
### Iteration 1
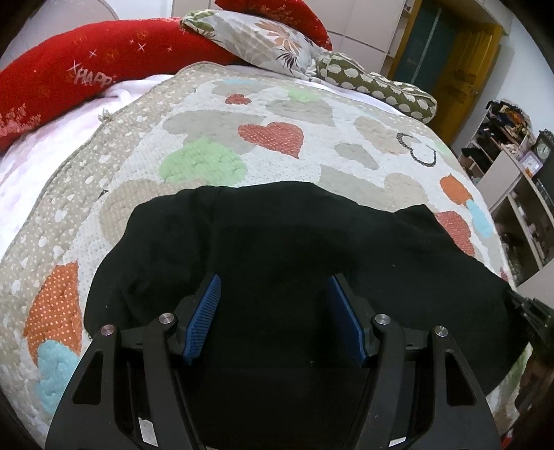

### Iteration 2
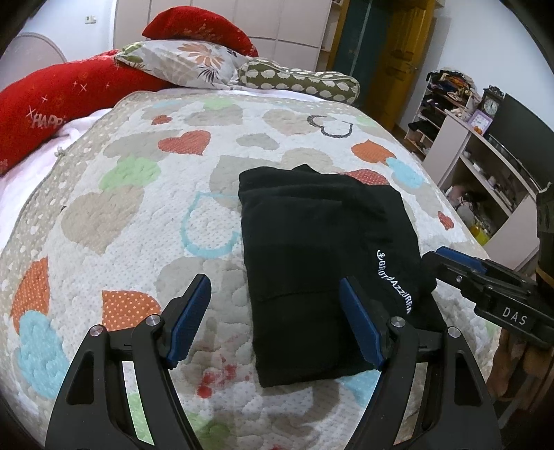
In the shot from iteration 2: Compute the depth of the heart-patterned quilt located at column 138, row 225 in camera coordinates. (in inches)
7.6 inches
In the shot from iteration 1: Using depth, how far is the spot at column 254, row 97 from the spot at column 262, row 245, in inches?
12.4 inches
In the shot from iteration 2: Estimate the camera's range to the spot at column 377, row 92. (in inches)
92.2 inches
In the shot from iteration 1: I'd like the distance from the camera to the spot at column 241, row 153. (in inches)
9.3 inches
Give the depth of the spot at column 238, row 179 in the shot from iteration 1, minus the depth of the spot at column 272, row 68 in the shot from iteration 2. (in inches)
-13.4 inches
